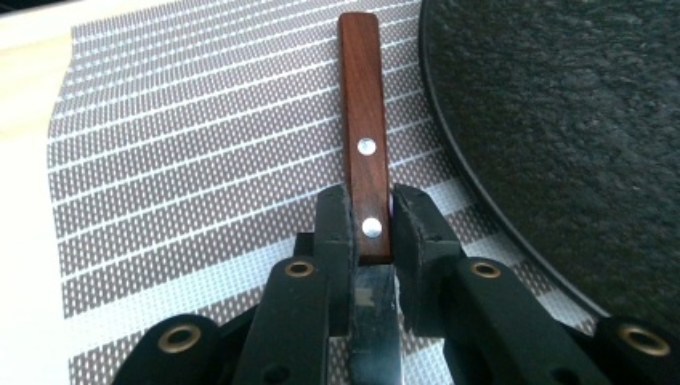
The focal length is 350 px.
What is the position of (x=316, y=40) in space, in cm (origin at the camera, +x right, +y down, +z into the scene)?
(-1.0, -6.3, 14.3)

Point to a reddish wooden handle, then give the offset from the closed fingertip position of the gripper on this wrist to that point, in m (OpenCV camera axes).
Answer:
(364, 103), offset (-0.002, -0.033, -0.014)

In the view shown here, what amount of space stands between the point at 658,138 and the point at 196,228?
0.519 ft

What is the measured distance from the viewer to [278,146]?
0.404ft

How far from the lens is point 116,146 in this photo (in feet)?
0.398

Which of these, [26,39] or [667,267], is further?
[26,39]

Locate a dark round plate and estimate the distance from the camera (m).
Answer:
(562,137), 0.115 m

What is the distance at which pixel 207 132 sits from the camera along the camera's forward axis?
12.4cm

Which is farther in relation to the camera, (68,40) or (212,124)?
(68,40)

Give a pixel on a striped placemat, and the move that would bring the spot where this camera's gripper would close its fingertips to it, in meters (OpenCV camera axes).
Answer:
(185, 161), offset (-0.063, -0.018, 0.006)

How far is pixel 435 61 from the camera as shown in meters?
0.112

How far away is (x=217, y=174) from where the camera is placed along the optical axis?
4.66 inches

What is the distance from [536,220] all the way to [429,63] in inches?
2.26

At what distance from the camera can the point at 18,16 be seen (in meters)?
0.168

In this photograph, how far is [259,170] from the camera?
120mm

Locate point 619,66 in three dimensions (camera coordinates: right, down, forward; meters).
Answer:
(0.105, -0.047, 0.130)

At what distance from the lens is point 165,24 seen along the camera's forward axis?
161 millimetres

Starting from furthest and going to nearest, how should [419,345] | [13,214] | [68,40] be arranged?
[68,40] > [13,214] > [419,345]

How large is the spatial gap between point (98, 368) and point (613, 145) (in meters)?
0.173

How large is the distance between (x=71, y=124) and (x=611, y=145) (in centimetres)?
18.9
